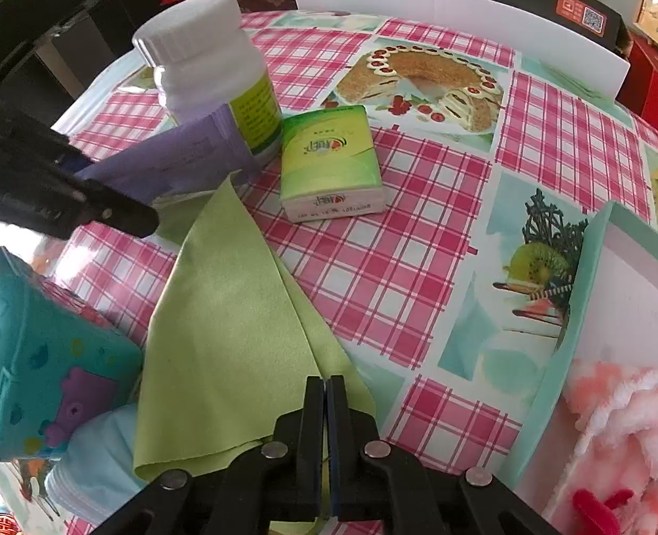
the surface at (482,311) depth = 12.9 centimetres
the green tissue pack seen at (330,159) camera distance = 14.7 centimetres
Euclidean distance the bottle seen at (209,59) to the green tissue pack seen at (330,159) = 7.4 centimetres
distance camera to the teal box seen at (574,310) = 10.4 centimetres
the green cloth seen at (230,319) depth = 14.1 centimetres
